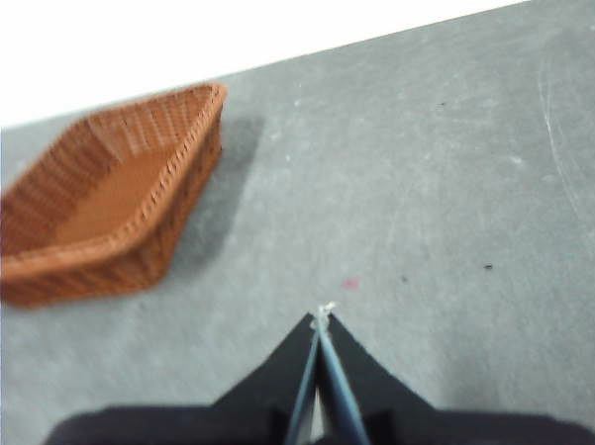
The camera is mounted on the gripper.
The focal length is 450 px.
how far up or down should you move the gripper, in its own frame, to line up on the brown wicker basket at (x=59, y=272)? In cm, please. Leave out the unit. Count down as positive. 6.1
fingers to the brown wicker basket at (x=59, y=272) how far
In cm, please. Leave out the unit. 24.8
